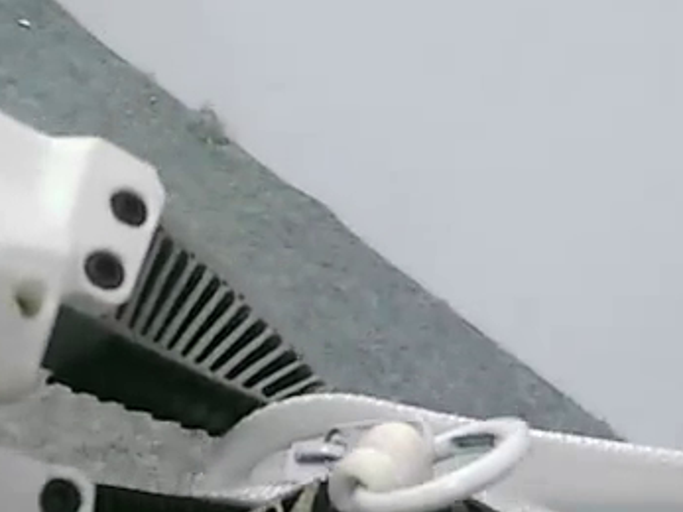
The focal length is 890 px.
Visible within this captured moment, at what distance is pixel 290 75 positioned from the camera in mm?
602

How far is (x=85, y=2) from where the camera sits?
69.9 cm

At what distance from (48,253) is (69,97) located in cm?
51.4

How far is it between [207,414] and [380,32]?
0.43m

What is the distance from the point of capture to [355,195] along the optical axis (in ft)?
1.92

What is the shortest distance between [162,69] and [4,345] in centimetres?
57.3

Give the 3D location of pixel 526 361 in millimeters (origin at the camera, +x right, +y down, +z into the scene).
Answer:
(112, 63, 526)

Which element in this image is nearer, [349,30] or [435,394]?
[435,394]

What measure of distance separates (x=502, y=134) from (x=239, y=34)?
0.20 metres

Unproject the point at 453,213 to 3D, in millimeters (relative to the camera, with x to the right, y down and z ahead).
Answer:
(69, -26, 545)

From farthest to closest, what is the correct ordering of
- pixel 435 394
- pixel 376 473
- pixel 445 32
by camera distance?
1. pixel 445 32
2. pixel 435 394
3. pixel 376 473

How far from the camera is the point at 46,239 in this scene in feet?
0.40

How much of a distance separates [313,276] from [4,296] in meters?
0.36

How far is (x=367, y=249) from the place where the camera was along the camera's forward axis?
56.7cm

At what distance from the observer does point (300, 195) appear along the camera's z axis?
0.60 metres

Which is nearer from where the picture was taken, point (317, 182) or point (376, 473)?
point (376, 473)

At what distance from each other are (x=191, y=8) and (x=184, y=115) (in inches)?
2.81

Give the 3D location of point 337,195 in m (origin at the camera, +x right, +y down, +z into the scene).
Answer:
(-0.002, -0.039, 0.593)

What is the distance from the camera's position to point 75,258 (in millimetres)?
131

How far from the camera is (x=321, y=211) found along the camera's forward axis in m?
0.59

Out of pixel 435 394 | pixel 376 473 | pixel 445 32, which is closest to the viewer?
pixel 376 473

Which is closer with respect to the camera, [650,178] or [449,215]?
[650,178]

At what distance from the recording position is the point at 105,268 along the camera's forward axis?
14.0 centimetres
